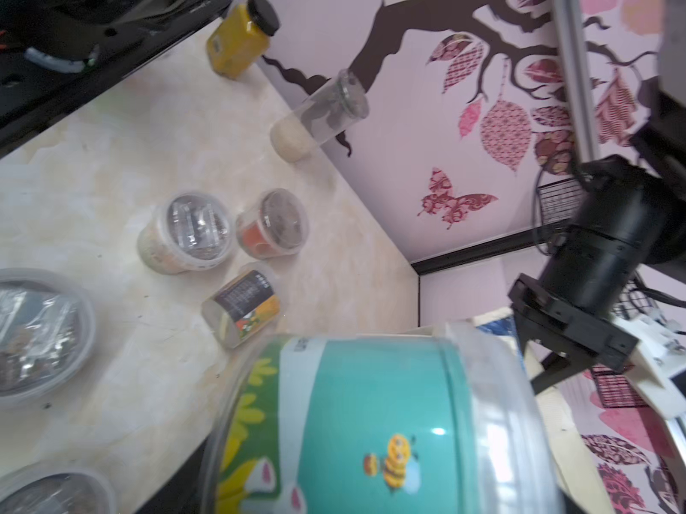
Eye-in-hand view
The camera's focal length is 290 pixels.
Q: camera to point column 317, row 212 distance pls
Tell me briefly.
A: About 53.3 cm.
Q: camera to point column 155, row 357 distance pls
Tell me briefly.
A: About 27.5 cm.
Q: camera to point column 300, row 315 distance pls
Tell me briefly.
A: About 43.2 cm.
